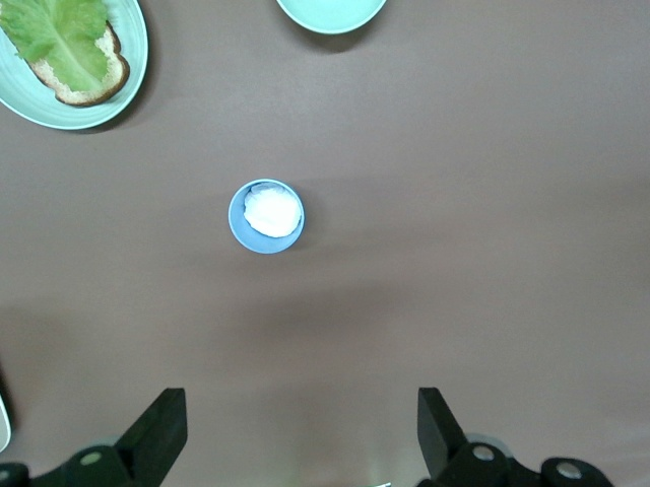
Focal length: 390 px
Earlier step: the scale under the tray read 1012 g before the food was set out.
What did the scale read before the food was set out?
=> 1012 g
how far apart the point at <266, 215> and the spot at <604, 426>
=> 24.1 in
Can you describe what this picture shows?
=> A two-fingered gripper is above a plain greyish-brown surface with a small blue dish holding something white, a plate of bread topped with lettuce, and part of another pale green dish.
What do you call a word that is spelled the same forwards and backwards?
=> It is called a palindrome.
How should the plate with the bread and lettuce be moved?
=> Keep it level and move it slowly so the food doesn't slide off.
